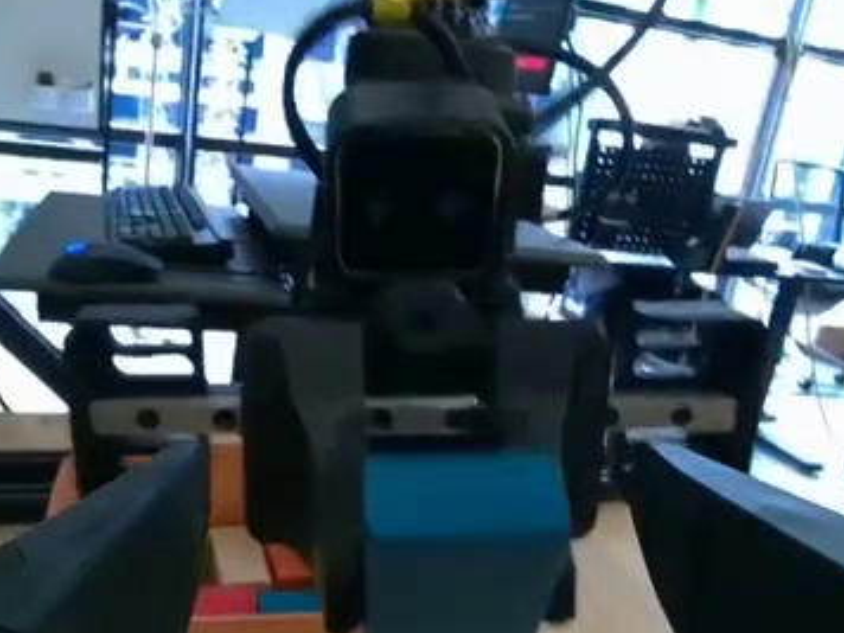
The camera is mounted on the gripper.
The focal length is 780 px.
In the photo, the red block at <224, 600> is found to the left of the gripper.
In the gripper's forward direction, the gap from the tips to the red block at <224, 600> measures 25.4 cm.
